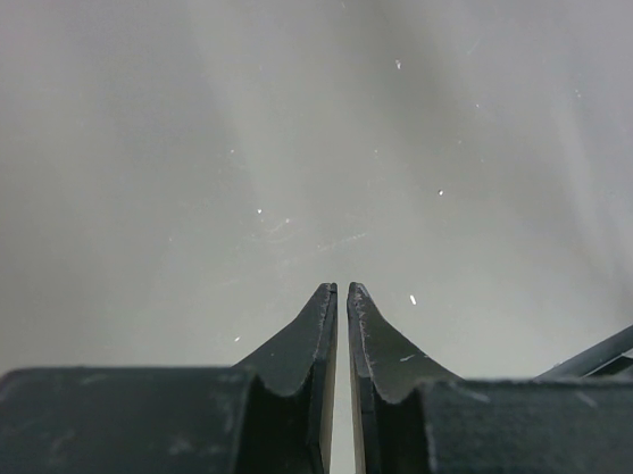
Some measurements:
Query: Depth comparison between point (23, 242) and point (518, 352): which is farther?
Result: point (518, 352)
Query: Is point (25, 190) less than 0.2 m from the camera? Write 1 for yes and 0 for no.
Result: 0
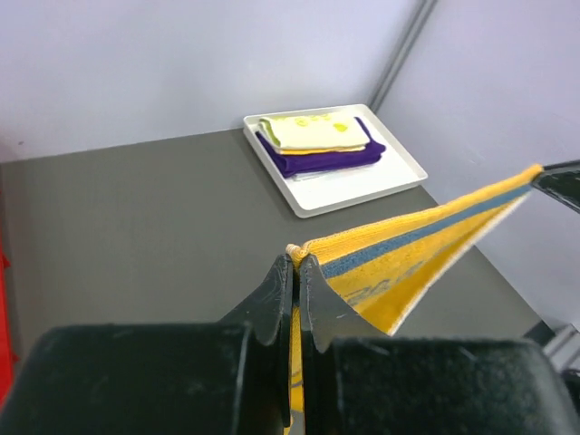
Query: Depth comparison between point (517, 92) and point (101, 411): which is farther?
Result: point (517, 92)
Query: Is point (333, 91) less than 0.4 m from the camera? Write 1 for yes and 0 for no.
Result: 0
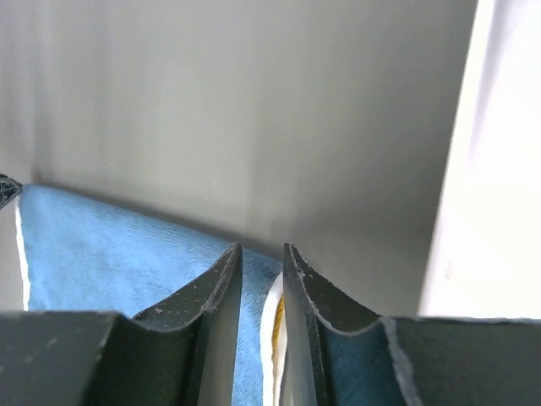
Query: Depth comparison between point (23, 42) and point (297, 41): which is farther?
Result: point (23, 42)
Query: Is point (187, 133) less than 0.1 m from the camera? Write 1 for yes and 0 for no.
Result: 0
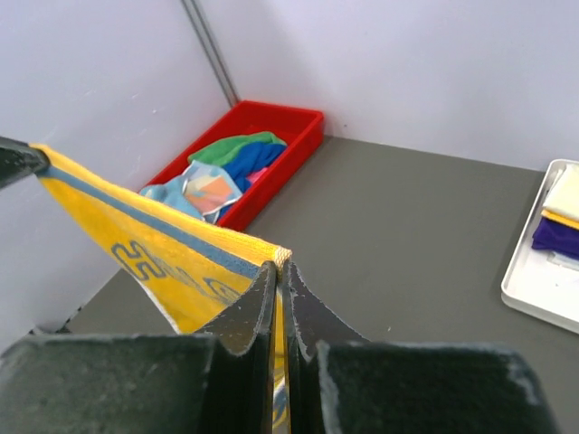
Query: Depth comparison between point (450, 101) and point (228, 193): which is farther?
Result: point (228, 193)
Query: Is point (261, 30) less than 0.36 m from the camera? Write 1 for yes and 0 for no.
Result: 0
